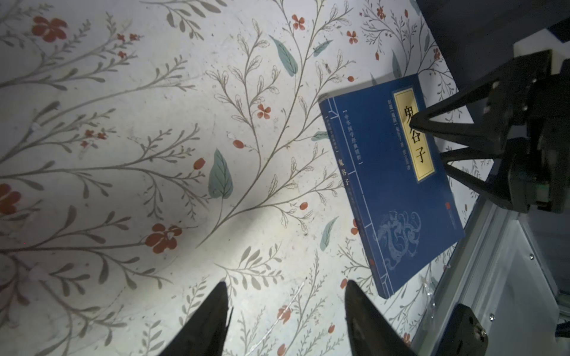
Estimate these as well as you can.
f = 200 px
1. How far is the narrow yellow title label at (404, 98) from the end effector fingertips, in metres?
Distance from the claw tips to the narrow yellow title label is estimated at 0.217 m.
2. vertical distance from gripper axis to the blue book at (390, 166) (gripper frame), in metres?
The tool-frame vertical offset from the gripper line to the blue book comes out to 0.008 m up.
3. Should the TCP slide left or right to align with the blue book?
Compared with the jaws, the blue book is off to the right.
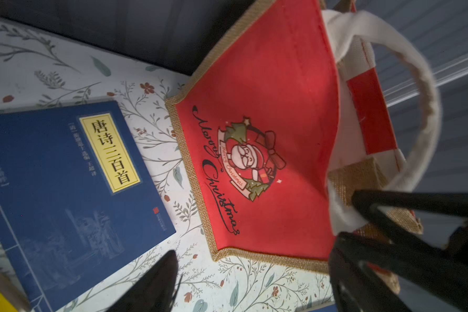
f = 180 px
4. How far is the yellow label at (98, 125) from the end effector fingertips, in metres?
Distance from the claw tips to the yellow label at (98, 125) is estimated at 0.242 m.
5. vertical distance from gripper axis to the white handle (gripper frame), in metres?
The tool-frame vertical offset from the gripper line to the white handle comes out to 0.109 m up.
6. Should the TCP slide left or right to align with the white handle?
Compared with the jaws, the white handle is off to the right.
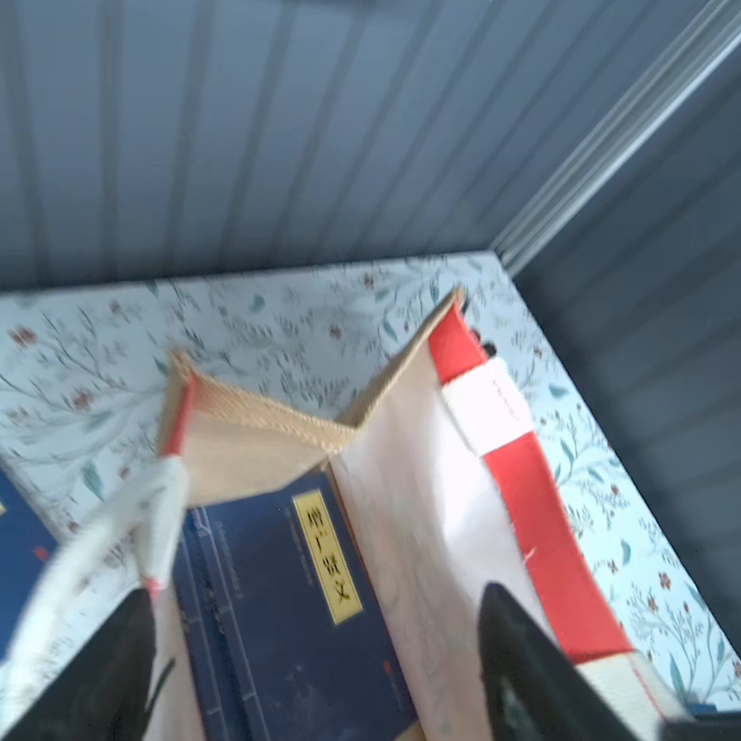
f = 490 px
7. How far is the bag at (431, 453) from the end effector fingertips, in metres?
Distance from the claw tips to the bag is estimated at 0.185 m.
